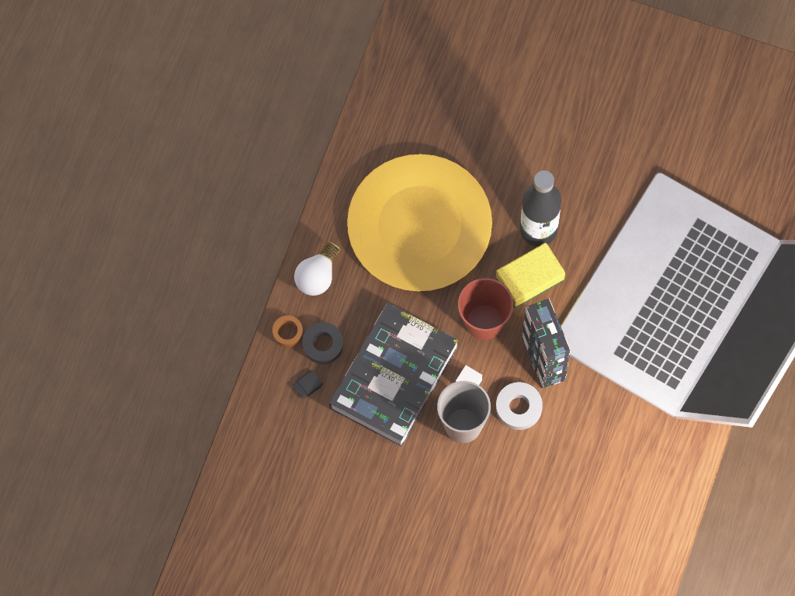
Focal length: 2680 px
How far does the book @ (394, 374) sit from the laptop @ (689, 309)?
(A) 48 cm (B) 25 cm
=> (A) 48 cm
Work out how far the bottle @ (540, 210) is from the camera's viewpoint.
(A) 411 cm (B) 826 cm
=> (A) 411 cm
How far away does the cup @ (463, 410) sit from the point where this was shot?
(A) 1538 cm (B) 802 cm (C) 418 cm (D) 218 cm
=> (C) 418 cm
